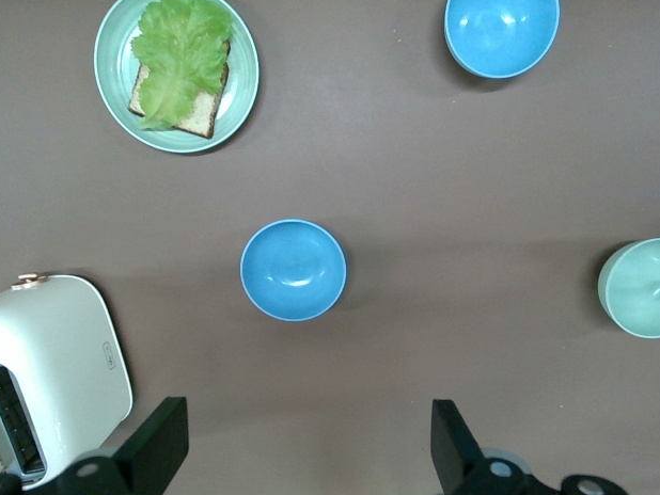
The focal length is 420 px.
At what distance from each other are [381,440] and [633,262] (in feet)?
1.482

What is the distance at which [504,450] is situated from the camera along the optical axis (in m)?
0.643

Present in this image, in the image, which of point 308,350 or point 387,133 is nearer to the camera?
point 387,133

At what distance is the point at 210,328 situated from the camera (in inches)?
23.68

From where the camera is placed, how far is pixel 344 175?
0.564 meters

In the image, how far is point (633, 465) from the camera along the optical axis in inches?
25.64

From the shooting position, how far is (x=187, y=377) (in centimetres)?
61.5

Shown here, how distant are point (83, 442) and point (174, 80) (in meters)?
0.451

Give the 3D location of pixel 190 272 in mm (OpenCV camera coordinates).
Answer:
(-196, 36, 586)

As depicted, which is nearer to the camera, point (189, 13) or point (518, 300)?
point (189, 13)

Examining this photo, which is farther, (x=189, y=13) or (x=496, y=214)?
(x=496, y=214)

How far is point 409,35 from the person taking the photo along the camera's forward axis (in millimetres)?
533

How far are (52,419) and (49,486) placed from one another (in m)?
0.442

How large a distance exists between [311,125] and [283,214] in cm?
12.6

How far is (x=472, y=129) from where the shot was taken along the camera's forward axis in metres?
0.554

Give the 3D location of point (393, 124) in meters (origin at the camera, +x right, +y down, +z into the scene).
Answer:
(0.085, -0.165, 0.552)

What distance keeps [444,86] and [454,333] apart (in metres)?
0.347

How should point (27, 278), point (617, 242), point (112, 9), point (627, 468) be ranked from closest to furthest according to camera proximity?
point (112, 9) < point (27, 278) < point (617, 242) < point (627, 468)

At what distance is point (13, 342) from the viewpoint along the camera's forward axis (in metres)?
0.431

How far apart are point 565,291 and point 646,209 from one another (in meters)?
0.161

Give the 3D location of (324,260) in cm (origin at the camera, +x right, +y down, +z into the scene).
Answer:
(-0.8, 1.8, 56.8)

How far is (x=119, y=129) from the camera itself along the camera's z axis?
1.804 feet

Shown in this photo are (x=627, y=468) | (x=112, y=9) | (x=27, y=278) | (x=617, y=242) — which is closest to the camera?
(x=112, y=9)
